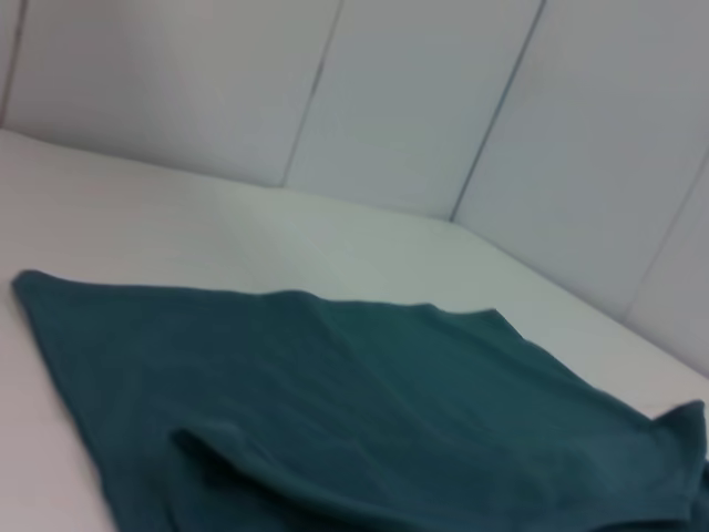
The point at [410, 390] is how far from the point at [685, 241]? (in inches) Roughly 23.9 inches.
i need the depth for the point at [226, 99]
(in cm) 95.7 centimeters or so.
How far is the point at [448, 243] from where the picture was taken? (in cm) 111.0 centimeters.
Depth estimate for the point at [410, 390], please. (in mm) Its depth is about 544 millimeters.
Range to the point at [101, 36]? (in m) Looks like 0.844 meters.
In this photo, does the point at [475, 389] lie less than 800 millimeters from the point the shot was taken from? yep
